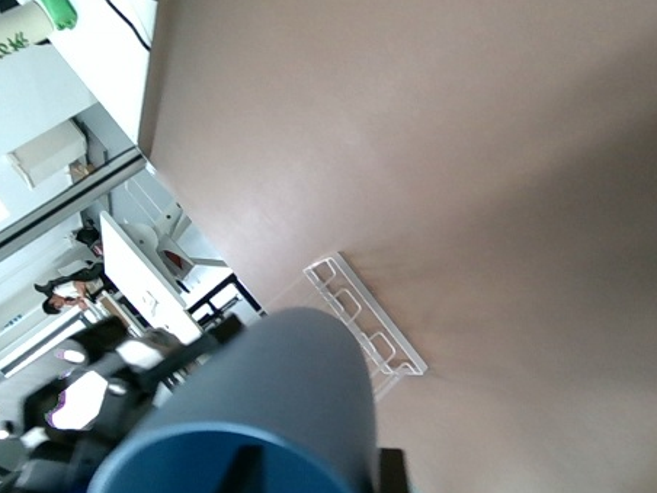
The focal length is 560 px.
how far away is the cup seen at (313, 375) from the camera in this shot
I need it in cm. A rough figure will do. 17cm
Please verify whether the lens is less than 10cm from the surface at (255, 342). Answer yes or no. no
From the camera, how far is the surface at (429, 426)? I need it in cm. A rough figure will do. 97cm
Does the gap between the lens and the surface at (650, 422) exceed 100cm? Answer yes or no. no
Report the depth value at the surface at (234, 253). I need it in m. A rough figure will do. 1.18m
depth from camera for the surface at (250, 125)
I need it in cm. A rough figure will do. 76cm
